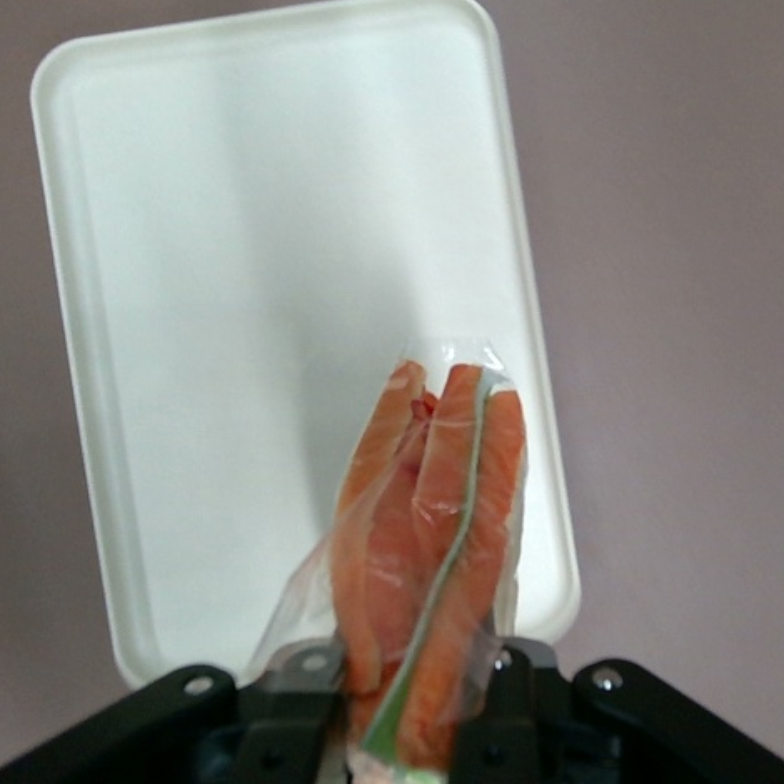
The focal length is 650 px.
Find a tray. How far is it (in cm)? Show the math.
Position in the image: (246, 234)
Edge pixels: (72, 377), (539, 306)
Size in the image = √((539 - 72)² + (377 - 306)²) = 472 px
Physical size ≈ 27.5 cm
Distance from the camera = focal length × physical size / size in the image = 650 × 27.5 / 472 = 37.9 cm
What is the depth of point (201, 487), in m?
0.37
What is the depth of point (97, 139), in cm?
37.3
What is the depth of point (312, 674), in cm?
10.5
